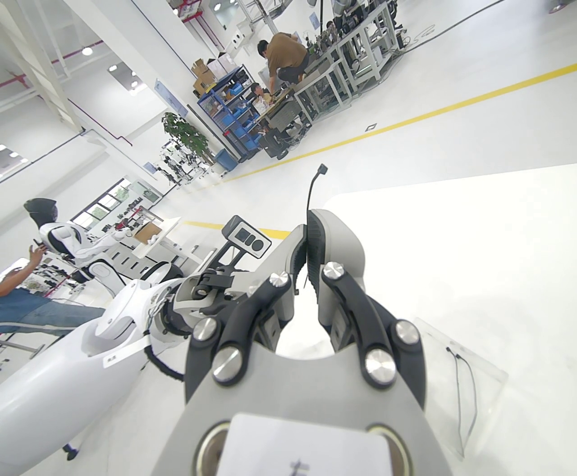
Assess if the spot at (x=157, y=64) is at a larger distance from the camera than the spot at (x=528, y=239).
A) No
B) Yes
Answer: B
Assess if the spot at (x=251, y=198) is at a larger distance from the camera than the spot at (x=202, y=96).
A) Yes
B) No
Answer: B
Assess if the spot at (x=247, y=153) is at a larger distance from the camera than the spot at (x=377, y=451).
A) No
B) Yes
Answer: B
How far off is the spot at (x=328, y=244) from whoever took this picture?
A) 0.10m
B) 0.32m
C) 0.18m
D) 0.06m
Answer: A
What is the true 3D distance from the spot at (x=251, y=198) to the spot at (x=202, y=96)?
A) 1.57m
B) 0.87m
C) 2.84m
Answer: C
